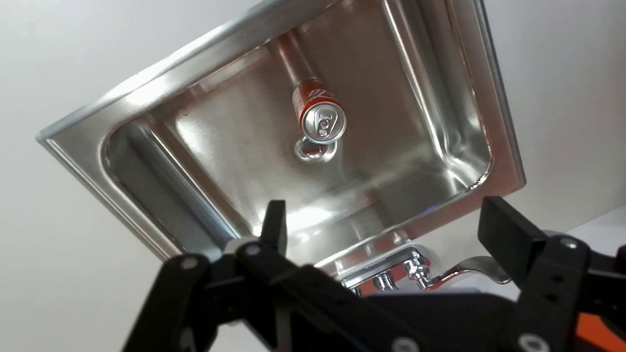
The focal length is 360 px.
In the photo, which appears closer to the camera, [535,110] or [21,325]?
[535,110]

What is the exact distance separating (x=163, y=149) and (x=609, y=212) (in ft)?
2.20

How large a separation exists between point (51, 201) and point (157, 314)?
466 millimetres

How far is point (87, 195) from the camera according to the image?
0.45m

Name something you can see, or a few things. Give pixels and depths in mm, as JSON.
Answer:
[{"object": "sink", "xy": [233, 146], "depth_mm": 529}, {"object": "can", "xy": [317, 103], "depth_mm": 415}]

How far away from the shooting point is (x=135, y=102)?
0.37 m

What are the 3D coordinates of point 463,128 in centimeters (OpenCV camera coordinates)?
(20.9, -6.6, 50.3)

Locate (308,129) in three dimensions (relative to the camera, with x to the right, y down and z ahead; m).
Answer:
(-0.006, -0.055, 0.430)

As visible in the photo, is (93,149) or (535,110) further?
(535,110)

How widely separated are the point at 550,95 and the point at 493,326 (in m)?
0.46

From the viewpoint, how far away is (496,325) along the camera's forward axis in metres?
0.09

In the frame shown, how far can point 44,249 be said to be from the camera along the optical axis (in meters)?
0.49

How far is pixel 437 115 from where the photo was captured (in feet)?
1.70

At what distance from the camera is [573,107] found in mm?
459

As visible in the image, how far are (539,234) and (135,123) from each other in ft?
1.50

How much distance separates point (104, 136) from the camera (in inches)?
15.28

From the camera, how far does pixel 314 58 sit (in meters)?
0.48

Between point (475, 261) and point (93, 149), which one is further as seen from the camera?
point (475, 261)
